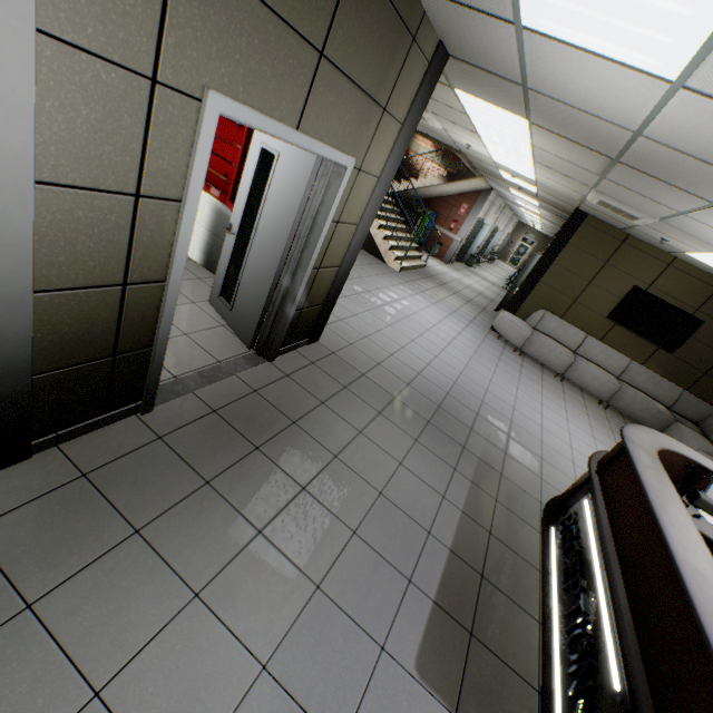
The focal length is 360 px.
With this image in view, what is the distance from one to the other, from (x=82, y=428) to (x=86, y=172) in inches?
63.6

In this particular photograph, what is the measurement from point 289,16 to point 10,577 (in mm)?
3080

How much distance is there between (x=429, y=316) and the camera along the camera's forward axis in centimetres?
795

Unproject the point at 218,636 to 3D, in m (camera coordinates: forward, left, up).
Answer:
(1.82, 0.70, -1.43)

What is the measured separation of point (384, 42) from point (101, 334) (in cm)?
275

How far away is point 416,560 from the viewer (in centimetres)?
268

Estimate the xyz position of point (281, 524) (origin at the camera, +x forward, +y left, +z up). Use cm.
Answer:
(246, 52, -115)

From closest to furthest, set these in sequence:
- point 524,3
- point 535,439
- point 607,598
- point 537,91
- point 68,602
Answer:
point 68,602, point 524,3, point 607,598, point 537,91, point 535,439

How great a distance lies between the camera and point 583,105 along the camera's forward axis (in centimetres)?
287

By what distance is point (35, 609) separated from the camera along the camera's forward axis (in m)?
1.61

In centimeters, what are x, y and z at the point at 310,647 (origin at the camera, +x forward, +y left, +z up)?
(195, 25, -159)

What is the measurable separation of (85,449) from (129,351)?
0.69 metres

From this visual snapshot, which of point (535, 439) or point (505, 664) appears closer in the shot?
point (505, 664)

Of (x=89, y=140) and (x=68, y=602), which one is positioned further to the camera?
(x=68, y=602)

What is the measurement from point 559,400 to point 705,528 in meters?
3.86

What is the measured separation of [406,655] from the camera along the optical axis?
6.96 ft

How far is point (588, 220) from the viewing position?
7.97 m

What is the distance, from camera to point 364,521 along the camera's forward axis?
2768mm

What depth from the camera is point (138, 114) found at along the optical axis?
1559 mm

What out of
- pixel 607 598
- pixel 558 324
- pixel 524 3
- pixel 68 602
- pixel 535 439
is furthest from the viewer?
pixel 558 324

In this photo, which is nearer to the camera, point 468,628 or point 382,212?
point 468,628

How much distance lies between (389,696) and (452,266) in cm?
1535

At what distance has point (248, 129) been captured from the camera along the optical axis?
3805 millimetres
